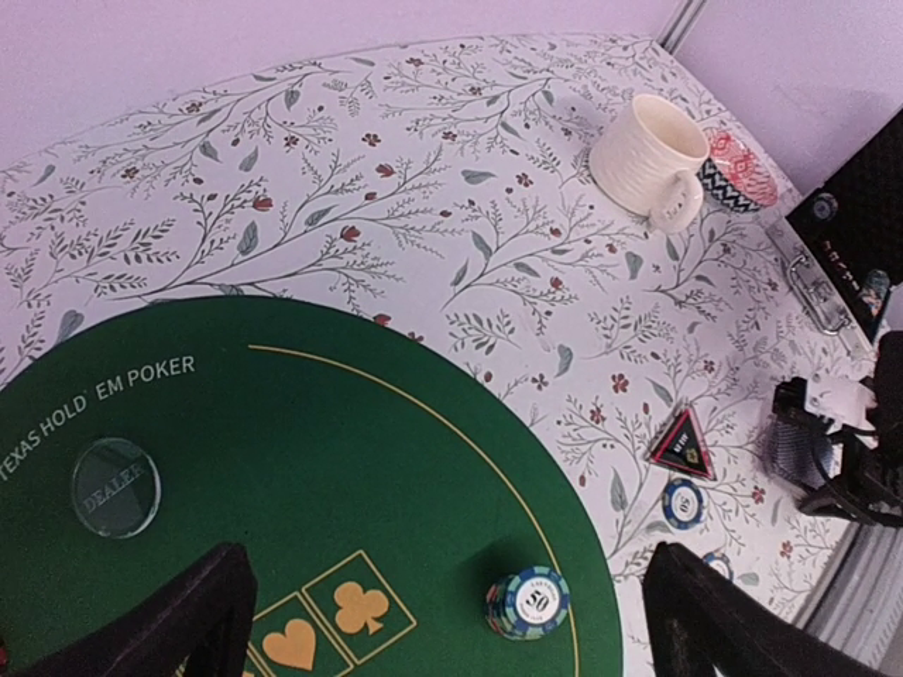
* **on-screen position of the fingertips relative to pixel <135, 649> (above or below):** above
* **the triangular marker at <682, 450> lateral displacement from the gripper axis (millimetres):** right: 177
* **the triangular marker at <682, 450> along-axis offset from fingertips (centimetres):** 19.8
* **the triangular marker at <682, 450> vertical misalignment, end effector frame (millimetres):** down: 136
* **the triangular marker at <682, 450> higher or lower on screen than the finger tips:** higher
